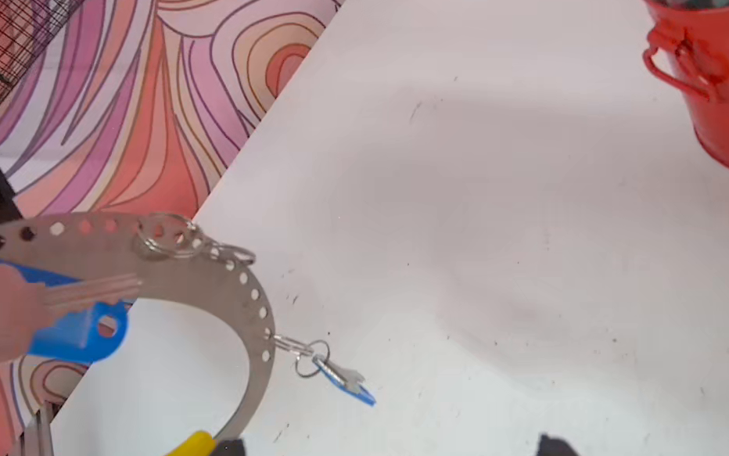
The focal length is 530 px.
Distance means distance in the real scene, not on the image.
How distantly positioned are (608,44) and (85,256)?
1.242ft

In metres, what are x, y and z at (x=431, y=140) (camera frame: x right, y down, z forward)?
(0.061, -0.076, 0.472)

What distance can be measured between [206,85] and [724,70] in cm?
65.9

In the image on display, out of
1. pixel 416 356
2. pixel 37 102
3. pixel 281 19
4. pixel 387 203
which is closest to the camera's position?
pixel 416 356

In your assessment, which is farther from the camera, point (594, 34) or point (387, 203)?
point (387, 203)

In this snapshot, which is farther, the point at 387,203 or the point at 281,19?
the point at 281,19

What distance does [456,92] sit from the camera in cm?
48.3

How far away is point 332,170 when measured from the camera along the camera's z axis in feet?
1.823

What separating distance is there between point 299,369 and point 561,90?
0.292 meters

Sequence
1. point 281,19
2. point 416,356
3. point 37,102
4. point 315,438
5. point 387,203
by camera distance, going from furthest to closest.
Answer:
point 281,19 > point 37,102 > point 387,203 > point 315,438 > point 416,356

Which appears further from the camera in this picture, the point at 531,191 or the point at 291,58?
the point at 291,58

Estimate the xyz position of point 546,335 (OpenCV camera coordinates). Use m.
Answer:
(0.106, 0.058, 0.311)

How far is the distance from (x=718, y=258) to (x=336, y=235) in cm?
30.8

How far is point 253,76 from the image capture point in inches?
30.45

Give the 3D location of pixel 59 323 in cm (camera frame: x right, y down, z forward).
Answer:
(-8.7, 2.5, 15.7)

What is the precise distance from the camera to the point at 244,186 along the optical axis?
26.61 inches

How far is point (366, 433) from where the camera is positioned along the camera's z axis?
1.197ft

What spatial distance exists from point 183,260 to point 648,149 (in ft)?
0.931

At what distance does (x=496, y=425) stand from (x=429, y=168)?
0.212 meters

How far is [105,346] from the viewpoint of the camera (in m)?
0.172

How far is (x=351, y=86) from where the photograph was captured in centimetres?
62.3

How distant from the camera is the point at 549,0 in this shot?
0.459m

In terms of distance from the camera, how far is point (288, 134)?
670mm
